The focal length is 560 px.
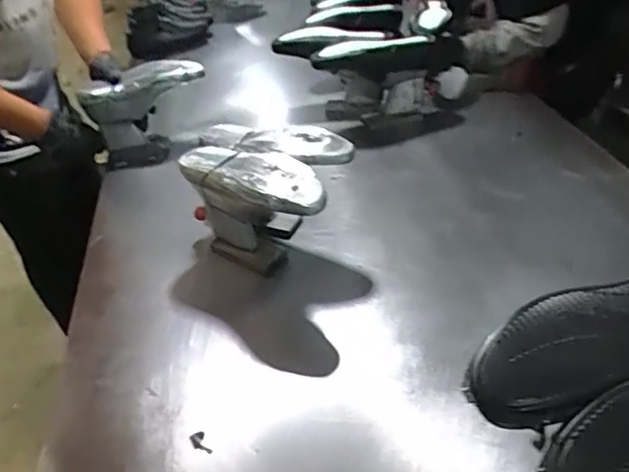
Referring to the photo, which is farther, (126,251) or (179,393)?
(126,251)

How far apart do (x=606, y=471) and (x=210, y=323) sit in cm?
55.9

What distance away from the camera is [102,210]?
111.4 centimetres

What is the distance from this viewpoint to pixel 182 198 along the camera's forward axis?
1167mm

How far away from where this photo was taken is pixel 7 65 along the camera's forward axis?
1.078 meters

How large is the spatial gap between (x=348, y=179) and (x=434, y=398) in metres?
0.505

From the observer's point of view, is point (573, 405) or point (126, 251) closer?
point (573, 405)

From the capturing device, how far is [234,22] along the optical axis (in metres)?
1.840

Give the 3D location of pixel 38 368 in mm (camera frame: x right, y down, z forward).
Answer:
(-825, 396, 1663)

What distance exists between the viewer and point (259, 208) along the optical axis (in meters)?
0.778

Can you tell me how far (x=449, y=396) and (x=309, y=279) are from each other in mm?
294

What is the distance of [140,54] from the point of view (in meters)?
1.740

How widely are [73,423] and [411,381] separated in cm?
43.0

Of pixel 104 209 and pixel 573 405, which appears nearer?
pixel 573 405

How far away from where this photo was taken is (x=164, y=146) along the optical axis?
3.981 feet

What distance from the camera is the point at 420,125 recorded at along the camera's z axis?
1.333m

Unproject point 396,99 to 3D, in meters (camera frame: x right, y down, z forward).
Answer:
(0.186, -0.309, 1.256)

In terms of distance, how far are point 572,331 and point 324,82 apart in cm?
107.3

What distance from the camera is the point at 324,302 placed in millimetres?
827

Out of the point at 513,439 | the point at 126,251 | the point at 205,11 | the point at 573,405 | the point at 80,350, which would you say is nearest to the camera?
the point at 573,405

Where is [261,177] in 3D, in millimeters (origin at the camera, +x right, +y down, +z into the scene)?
(-74, -81, 770)

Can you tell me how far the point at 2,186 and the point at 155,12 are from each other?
88.9cm

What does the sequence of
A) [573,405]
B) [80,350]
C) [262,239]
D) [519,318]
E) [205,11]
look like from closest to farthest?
1. [573,405]
2. [519,318]
3. [80,350]
4. [262,239]
5. [205,11]
